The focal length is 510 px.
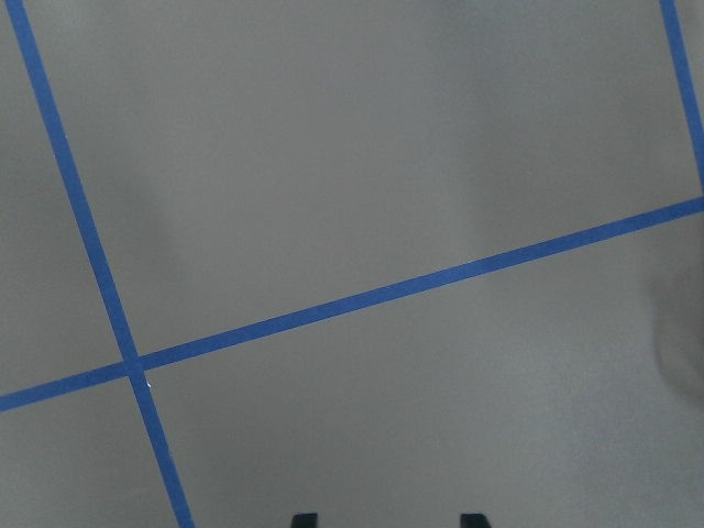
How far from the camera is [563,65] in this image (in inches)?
13.06

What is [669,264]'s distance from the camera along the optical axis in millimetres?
348

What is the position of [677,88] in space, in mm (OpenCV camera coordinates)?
(216, -118, 337)

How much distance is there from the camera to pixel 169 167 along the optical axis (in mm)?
323

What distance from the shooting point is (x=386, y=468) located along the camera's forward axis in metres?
0.351

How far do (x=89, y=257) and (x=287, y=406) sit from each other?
6.29 inches

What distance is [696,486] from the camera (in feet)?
1.197

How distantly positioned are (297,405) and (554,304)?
0.187 m

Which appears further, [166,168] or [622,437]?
[622,437]

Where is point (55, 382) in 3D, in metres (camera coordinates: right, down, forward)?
(-0.193, 0.076, 0.331)

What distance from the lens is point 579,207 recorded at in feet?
1.119

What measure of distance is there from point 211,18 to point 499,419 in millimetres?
323

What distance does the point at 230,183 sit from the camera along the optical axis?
1.071ft

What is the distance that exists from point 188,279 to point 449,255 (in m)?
0.171

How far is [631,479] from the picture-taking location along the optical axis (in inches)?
14.23

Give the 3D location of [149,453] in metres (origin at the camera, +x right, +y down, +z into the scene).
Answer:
(-0.135, 0.125, 0.340)

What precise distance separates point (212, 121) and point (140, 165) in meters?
0.054

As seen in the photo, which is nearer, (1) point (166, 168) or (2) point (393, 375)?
(1) point (166, 168)

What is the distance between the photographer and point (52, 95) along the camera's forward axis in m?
0.314

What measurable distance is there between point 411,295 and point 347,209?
0.071 meters
